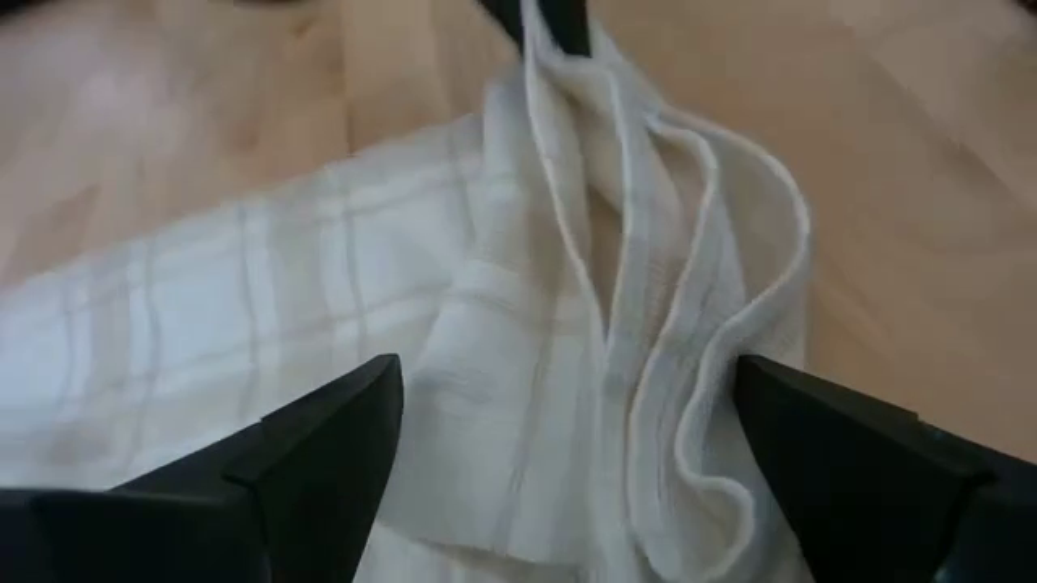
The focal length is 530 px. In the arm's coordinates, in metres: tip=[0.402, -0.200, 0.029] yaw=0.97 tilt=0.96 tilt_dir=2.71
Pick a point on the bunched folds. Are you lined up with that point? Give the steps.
Bunched folds: pixel (650, 324)
Where the gripper would land, going straight down: (584, 418)
Offset right in the image ~ 0.018 m
Offset up in the image ~ 0.017 m
Image right, in the arm's axes = (cos(yaw), sin(yaw)) = (cos(0.97), sin(0.97)) = (0.565, 0.825)
Image up, in the arm's axes = (-sin(yaw), cos(yaw)) = (-0.825, 0.565)
Move = offset right * image right + offset up * image up = 0.018 * (0.565, 0.825) + 0.017 * (-0.825, 0.565) = (-0.004, 0.024) m
Goal = tip + move = (0.402, -0.200) + (-0.004, 0.024) = (0.398, -0.176) m
Length of the move = sqrt((-0.004)**2 + 0.024**2) = 0.024 m
Lined up (within 0.02 m)? 0.024 >= 0.02, so no
